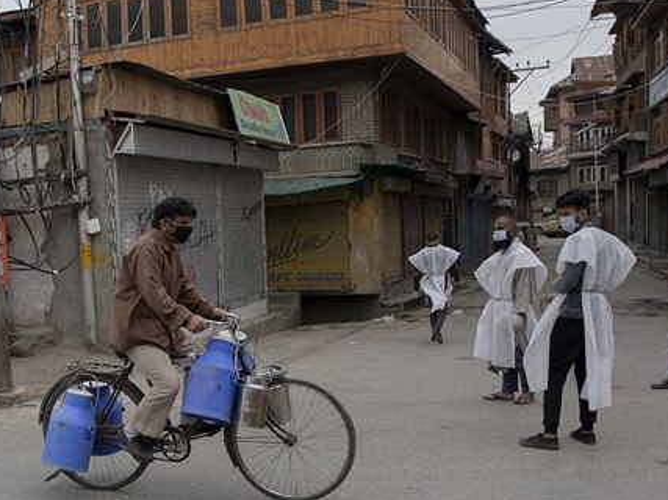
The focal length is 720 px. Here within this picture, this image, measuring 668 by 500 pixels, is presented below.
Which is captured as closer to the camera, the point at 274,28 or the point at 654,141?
the point at 274,28

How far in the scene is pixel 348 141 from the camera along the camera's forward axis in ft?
56.9

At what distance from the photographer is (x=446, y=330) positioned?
13786 millimetres

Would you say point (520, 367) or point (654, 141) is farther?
point (654, 141)

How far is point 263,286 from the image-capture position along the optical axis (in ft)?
46.2

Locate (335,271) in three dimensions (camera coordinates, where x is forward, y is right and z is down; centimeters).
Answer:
(1761, 4, 51)

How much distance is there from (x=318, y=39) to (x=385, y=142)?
10.2 ft

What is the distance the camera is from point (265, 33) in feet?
57.0

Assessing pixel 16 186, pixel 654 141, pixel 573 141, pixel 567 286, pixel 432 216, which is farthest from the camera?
pixel 573 141

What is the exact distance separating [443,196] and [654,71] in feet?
41.5

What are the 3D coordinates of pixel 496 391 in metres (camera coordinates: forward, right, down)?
(7.58, 1.72, 1.50)

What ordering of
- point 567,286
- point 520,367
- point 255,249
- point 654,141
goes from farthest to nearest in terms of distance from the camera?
point 654,141
point 255,249
point 520,367
point 567,286

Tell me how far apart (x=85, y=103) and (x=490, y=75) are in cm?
2734

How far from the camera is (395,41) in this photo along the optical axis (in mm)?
16155

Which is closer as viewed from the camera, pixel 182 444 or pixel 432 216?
pixel 182 444

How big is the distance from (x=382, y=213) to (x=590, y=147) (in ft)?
144

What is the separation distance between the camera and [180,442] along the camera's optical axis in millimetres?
4326

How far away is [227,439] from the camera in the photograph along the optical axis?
430 centimetres

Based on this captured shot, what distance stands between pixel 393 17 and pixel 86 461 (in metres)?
13.7

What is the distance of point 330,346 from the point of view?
39.8 feet

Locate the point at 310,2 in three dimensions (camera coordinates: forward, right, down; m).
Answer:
(16.92, -0.54, -5.76)

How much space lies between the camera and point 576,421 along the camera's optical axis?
612 cm

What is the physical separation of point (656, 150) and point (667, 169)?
512 centimetres
